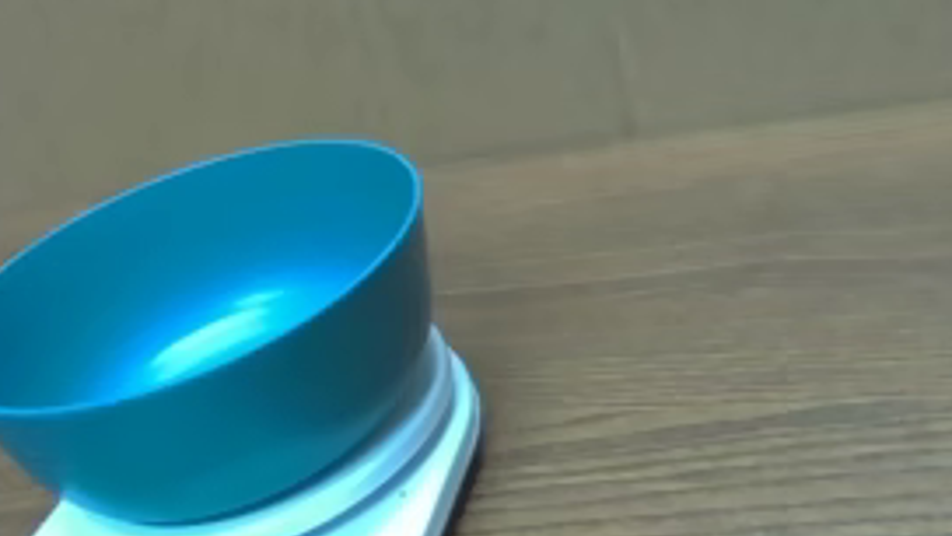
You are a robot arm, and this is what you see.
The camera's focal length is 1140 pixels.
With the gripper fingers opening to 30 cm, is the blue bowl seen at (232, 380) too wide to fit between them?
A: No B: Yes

A

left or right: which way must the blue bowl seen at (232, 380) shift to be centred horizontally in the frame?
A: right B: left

A

